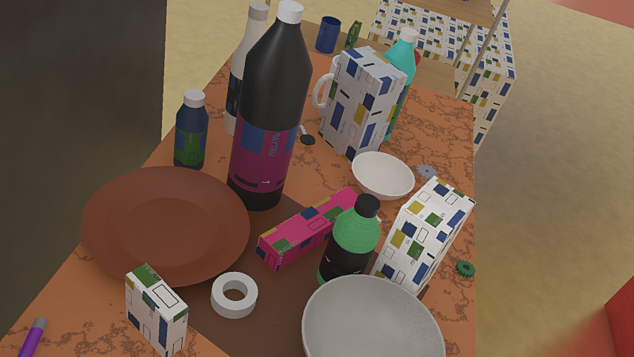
How far back from the lens is the key at (306, 137), in mm? Just the number.
Answer:
960
How far back from the lens is the box at (156, 310), in mm? Just the number.
Answer:
553
How far back from the lens is the point at (103, 267), in mm? Just the number.
Answer:
638
How far back from the lens is the point at (53, 283), in mm? Just the number.
Answer:
634
How far back from the lens is the gear at (425, 172), in mm? Just the number.
Answer:
953
How far back from the lens is the point at (459, 3), in mm? Just the number.
Answer:
1584
How far does the point at (143, 236) lie from the point of view of this shot, in mm? Just the number.
Answer:
711
Could you estimate how far the point at (381, 119) is from the camera, in mm? Just the number.
Answer:
893
